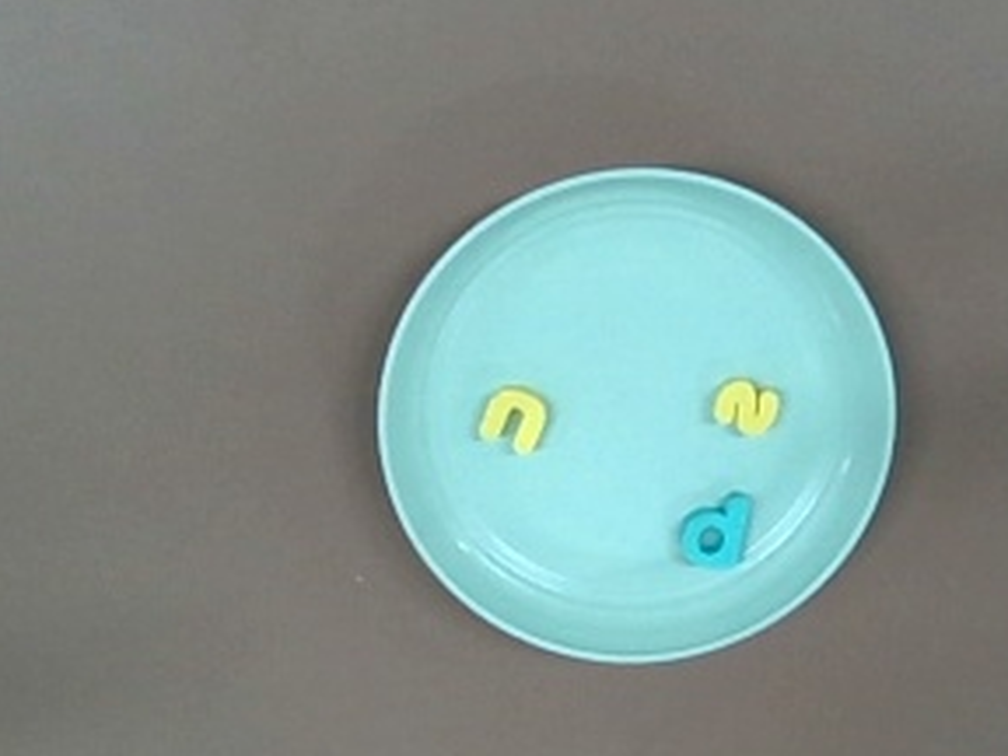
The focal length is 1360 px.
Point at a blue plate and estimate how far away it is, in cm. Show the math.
Position in the image: (642, 372)
Opposite edges: (379, 414), (894, 414)
Span in pixels = 894 − 379 = 515 px
Actual span ≈ 19.7 cm
Depth = focal length × actual span / span in pixels = 1360 × 19.7 / 515 = 52.0 cm
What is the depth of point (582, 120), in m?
0.51
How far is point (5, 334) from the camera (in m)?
0.52
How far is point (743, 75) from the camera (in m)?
0.51
